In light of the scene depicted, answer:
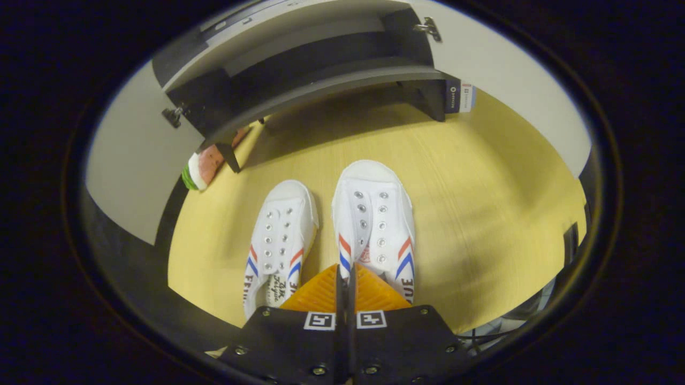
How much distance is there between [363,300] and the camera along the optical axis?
8.9cm

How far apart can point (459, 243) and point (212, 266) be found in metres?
0.39

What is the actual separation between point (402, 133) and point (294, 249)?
10.85 inches

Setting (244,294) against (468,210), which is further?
(468,210)

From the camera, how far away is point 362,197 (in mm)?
180

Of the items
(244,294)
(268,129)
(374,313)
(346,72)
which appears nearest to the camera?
(374,313)

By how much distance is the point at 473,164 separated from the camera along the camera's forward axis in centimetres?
21.2

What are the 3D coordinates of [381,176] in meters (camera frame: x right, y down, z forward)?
(0.045, -0.026, 0.195)

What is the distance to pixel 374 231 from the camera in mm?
164

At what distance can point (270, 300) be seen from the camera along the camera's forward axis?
144 mm

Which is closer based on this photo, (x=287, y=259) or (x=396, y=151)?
(x=287, y=259)

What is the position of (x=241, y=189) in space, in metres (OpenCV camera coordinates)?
(-0.208, -0.017, 0.309)

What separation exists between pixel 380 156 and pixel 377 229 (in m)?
0.15

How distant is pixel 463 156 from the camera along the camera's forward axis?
0.22m

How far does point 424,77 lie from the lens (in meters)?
0.18

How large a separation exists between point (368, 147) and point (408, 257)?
0.21m

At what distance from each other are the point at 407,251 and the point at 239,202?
302 millimetres

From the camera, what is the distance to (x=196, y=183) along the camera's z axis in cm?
31.2

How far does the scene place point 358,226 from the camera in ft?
0.53

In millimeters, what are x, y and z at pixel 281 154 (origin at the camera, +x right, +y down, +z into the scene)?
(-129, -100, 335)

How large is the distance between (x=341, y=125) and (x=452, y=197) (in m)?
0.27

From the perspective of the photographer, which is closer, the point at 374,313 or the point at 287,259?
the point at 374,313

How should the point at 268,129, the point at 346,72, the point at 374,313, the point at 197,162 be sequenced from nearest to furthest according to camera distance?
1. the point at 374,313
2. the point at 346,72
3. the point at 197,162
4. the point at 268,129
